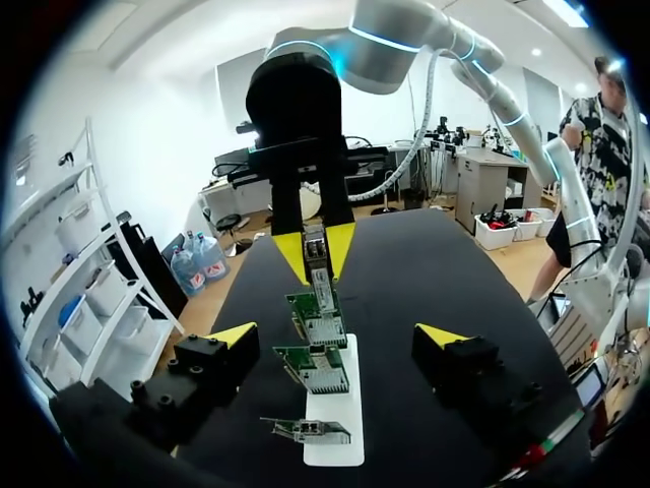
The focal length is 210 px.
Operator: The module at (x=319, y=269) — depth?
(A) 0.5 feet
(B) 0.7 feet
Robot: A
Operator: I'm trying to tell which is farther from the camera, pixel (x=232, y=206) or pixel (x=235, y=141).
(A) pixel (x=235, y=141)
(B) pixel (x=232, y=206)
Robot: B
Operator: What distance is there between the module at (x=319, y=269) and pixel (x=356, y=344)?
(A) 1.4 feet
(B) 0.8 feet
Robot: B
Operator: How much distance separates the camera from pixel (x=379, y=266)?
(A) 3.7 feet
(B) 1.7 feet
(C) 0.8 feet
Robot: B
Operator: Where along the depth axis is pixel (x=356, y=344), counting from the camera?
(A) 1.7 feet
(B) 3.9 feet
(C) 2.6 feet
(D) 1.1 feet
Robot: D
Operator: What is the direct line distance between pixel (x=235, y=141) and pixel (x=232, y=206)?
(A) 8.4 feet
(B) 5.4 feet
(C) 13.0 feet
(D) 3.5 feet
Robot: D
